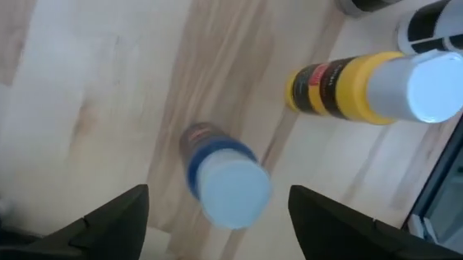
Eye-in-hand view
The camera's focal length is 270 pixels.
fingertips to the blue bottle located at (225,179): 1.7 centimeters
